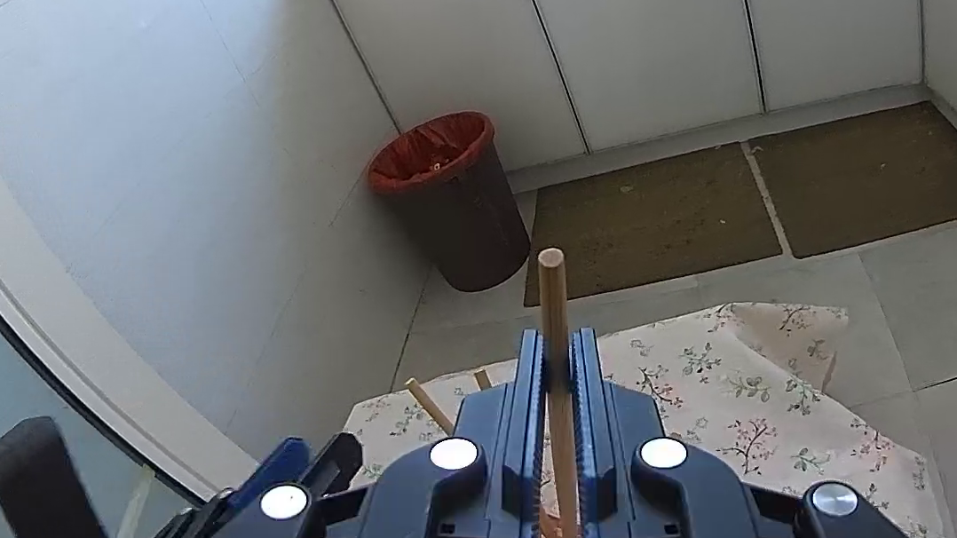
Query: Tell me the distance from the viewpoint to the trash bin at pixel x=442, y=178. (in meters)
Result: 0.939 m from the camera.
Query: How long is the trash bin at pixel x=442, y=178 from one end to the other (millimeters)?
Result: Best guess, 369 mm.
